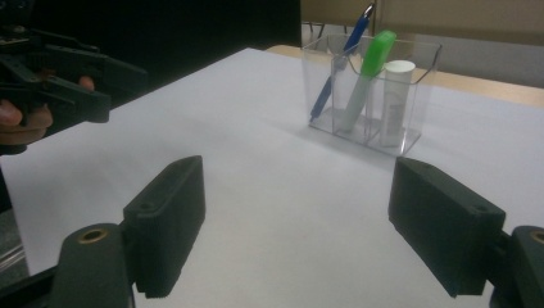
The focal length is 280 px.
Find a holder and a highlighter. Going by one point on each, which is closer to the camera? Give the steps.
Holder: at (367, 109), depth ≈ 28.6 cm
Highlighter: at (380, 46), depth ≈ 25.2 cm
Comparison: 25.2 < 28.6
Closer: highlighter
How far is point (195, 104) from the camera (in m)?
0.457
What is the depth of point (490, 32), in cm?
126.0
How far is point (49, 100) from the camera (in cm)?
20.0
